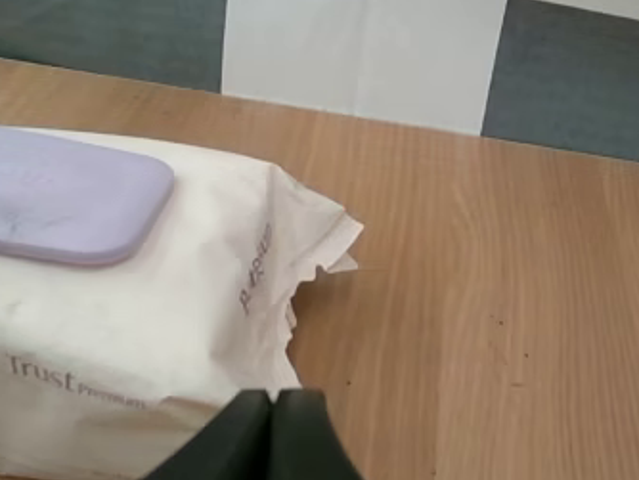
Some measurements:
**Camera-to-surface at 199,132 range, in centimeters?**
41.3

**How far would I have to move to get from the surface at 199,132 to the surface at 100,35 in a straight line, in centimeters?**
9.5

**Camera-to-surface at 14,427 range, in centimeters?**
21.8

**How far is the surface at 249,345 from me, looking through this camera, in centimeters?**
22.2

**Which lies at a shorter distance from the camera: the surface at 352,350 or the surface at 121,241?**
surface at 121,241

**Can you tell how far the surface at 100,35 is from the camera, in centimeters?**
44.5

